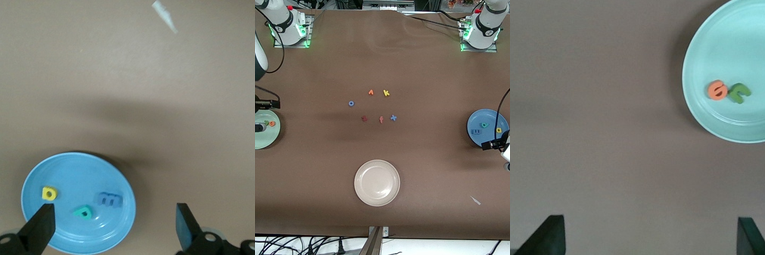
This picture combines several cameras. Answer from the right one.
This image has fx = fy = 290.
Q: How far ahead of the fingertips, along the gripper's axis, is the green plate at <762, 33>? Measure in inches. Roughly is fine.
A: 9 inches
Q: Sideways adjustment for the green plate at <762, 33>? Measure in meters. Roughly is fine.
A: 0.12 meters right
